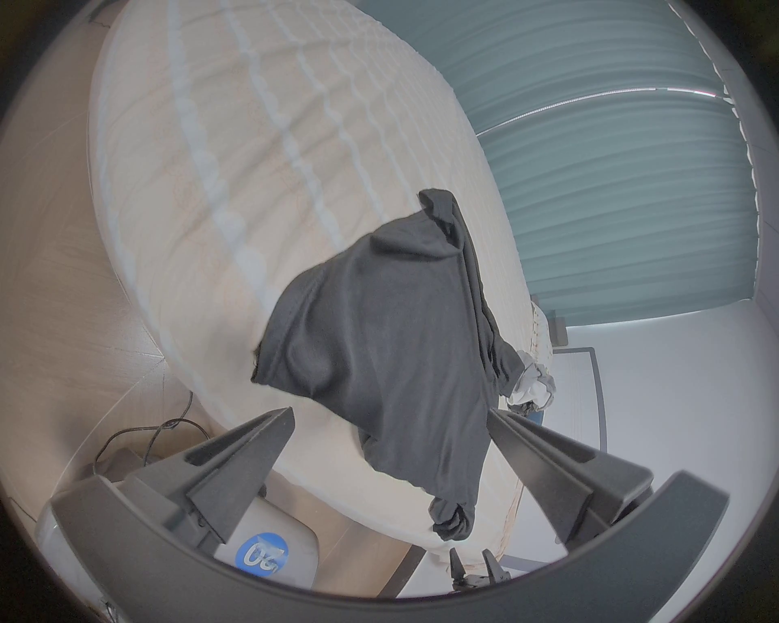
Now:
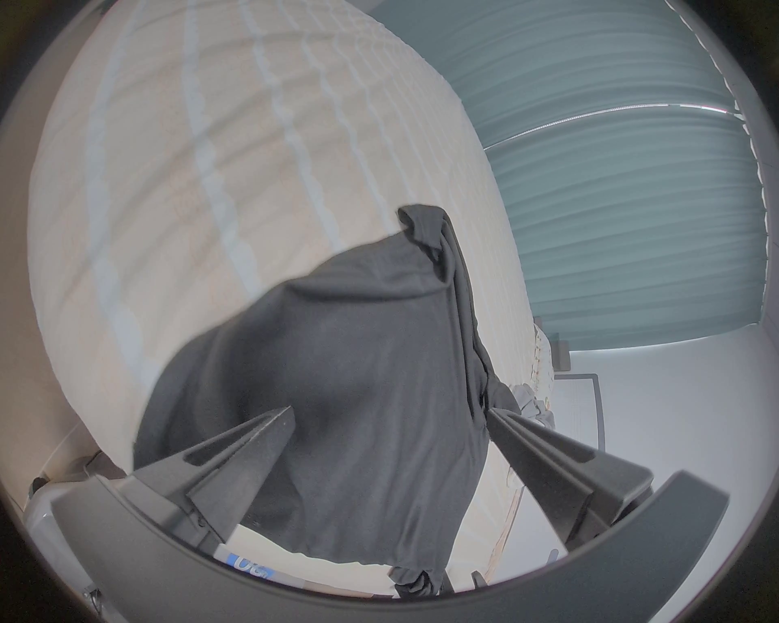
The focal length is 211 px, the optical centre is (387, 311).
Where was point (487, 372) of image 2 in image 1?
[493, 331]
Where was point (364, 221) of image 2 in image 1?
[398, 201]
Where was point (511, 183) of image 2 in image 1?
[504, 168]
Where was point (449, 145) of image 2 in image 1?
[448, 136]
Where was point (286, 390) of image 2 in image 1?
[364, 315]
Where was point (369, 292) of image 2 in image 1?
[410, 251]
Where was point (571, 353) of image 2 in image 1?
[568, 329]
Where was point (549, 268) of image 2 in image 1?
[543, 247]
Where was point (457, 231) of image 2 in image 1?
[462, 211]
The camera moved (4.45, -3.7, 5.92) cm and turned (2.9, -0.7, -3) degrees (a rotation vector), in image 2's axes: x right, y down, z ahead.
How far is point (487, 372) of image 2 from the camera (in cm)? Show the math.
In image 1: (493, 331)
Lens distortion: too large to triangulate
Depth ≈ 35.7 cm
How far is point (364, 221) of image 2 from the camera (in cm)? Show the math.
In image 1: (398, 201)
Lens distortion: too large to triangulate
Depth ≈ 18.9 cm
